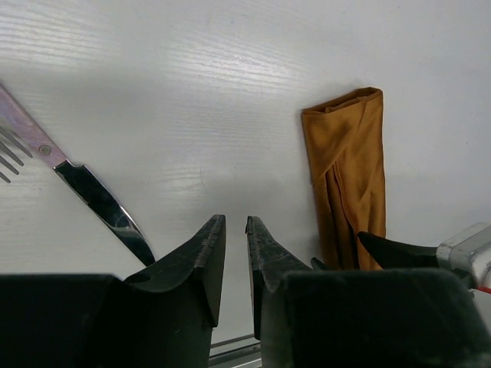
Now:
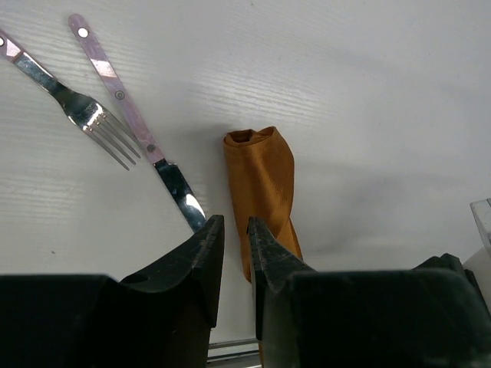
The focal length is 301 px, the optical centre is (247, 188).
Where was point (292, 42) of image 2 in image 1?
out of view
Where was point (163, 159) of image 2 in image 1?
[66, 162]
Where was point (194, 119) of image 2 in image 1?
[100, 107]
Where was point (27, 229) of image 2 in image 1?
out of view
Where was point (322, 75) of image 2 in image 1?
[266, 40]
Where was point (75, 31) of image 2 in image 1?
out of view
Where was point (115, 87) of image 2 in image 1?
out of view
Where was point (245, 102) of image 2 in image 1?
[168, 80]
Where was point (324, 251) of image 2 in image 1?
[287, 244]
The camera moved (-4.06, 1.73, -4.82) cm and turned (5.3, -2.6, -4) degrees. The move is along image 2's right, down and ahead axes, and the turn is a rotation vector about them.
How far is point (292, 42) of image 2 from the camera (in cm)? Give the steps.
Match in image 1: out of view, so can't triangulate
Depth by eye ≈ 27.4 cm
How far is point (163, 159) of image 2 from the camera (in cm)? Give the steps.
Match in image 1: (66, 162)
Lens distortion: small
With the camera's turn undone = (66, 162) rotated by (-5.3, 2.6, 4) degrees = (86, 178)
Disparity in x = 86 − 163 = -77 px
Pixels from centre = 86 − 247 = -161 px
Depth = (focal length × move right − pixels from centre × move ahead) ÷ disparity = (301 × (-4.06) − (-161) × (-4.82)) ÷ (-77) = (-1222.06 − 776.02) ÷ (-77) = -1998.08 ÷ (-77) = 25.9 cm
